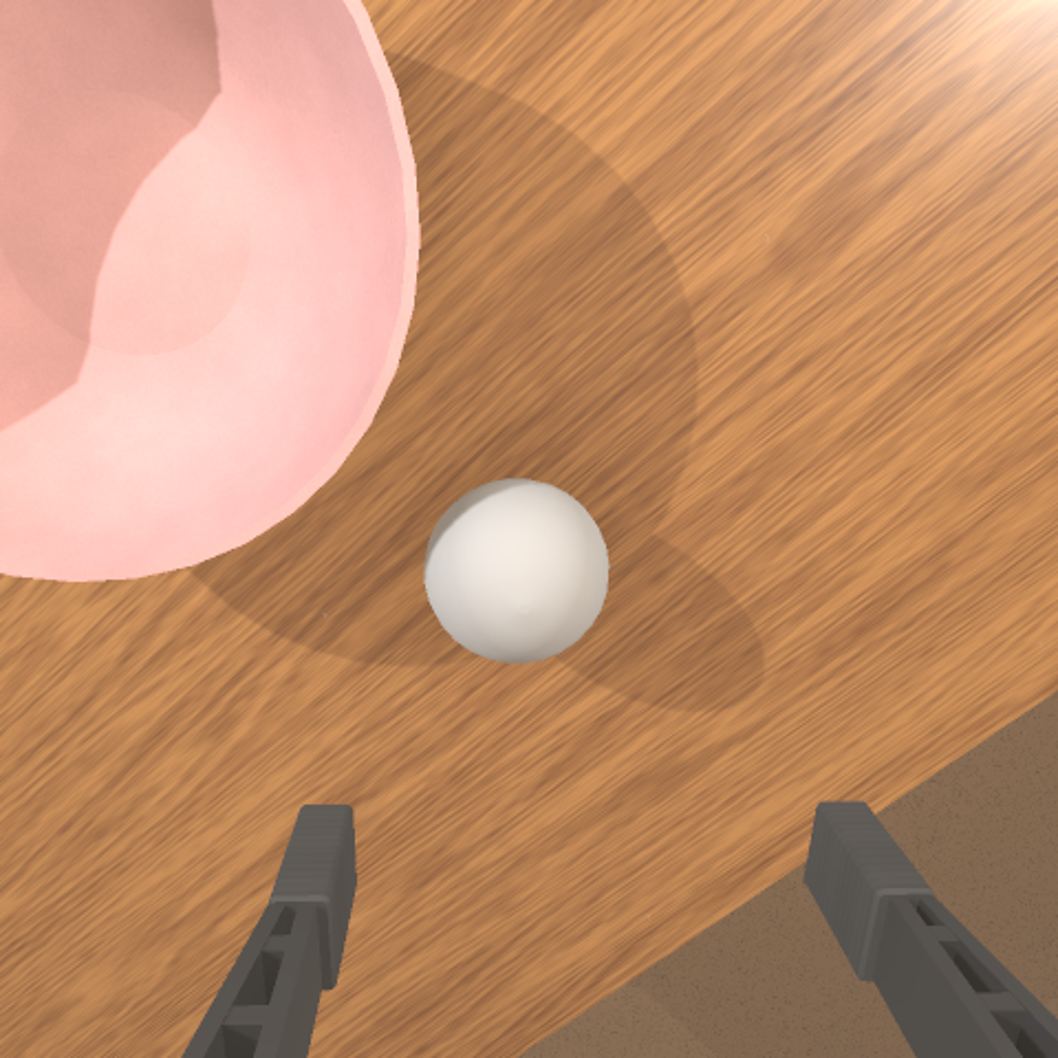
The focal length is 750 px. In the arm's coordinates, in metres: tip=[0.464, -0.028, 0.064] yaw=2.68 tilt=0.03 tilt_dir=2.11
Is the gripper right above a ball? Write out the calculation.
Ball: at (516, 571)
Going straight down, the gripper lands at: (530, 607)
Offset right in the image ~ -0.004 m
Offset up in the image ~ 0.009 m
Image right, in the arm's axes = (cos(yaw), sin(yaw)) = (cos(2.68), sin(2.68)) = (-0.895, 0.445)
Image up, in the arm's axes = (-sin(yaw), cos(yaw)) = (-0.445, -0.895)
Move = offset right * image right + offset up * image up = -0.004 * (-0.895, 0.445) + 0.009 * (-0.445, -0.895) = (0.000, -0.010) m
New position = tip + move = (0.464, -0.028) + (0.000, -0.010) = (0.464, -0.038) m
Length of the move = sqrt(0.000**2 + (-0.010)**2) = 0.010 m
Lined up (within 0.02 m)? 0.010 < 0.02, so yes
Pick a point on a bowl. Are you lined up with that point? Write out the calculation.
Bowl: at (95, 270)
Going straight down, the gripper lands at: (530, 607)
Offset right in the image ~ -0.123 m
Offset up in the image ~ 0.084 m
Image right, in the arm's axes = (cos(yaw), sin(yaw)) = (cos(2.68), sin(2.68)) = (-0.895, 0.445)
Image up, in the arm's axes = (-sin(yaw), cos(yaw)) = (-0.445, -0.895)
Move = offset right * image right + offset up * image up = -0.123 * (-0.895, 0.445) + 0.084 * (-0.445, -0.895) = (0.073, -0.130) m
New position = tip + move = (0.464, -0.028) + (0.073, -0.130) = (0.537, -0.158) m
Length of the move = sqrt(0.073**2 + (-0.130)**2) = 0.149 m
Lined up (within 0.02 m)? 0.149 >= 0.02, so no
